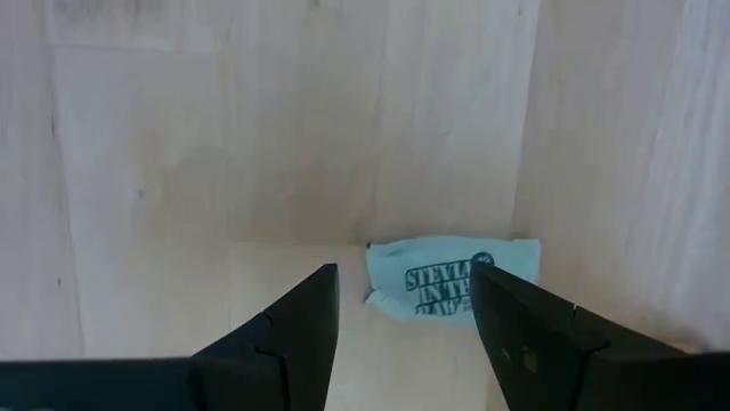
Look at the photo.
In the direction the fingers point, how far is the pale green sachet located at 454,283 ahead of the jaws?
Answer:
5 mm
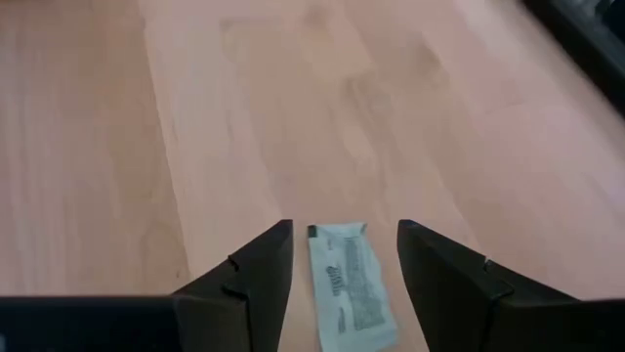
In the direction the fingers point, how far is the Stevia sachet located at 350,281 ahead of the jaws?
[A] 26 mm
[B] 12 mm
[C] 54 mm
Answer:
A
